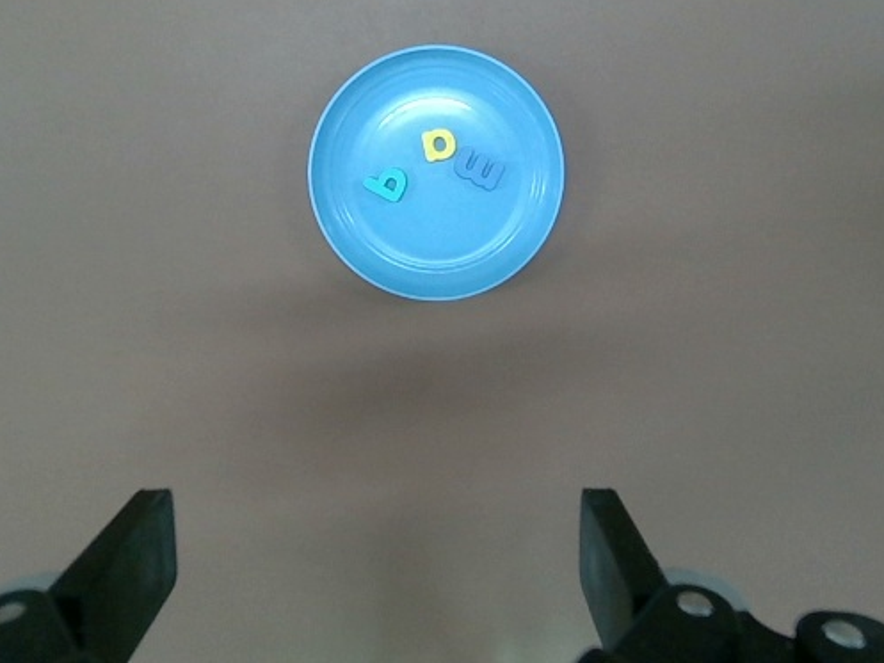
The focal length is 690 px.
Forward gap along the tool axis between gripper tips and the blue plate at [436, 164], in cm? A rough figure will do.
Something like 39 cm.
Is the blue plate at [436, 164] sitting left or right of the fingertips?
The answer is right.
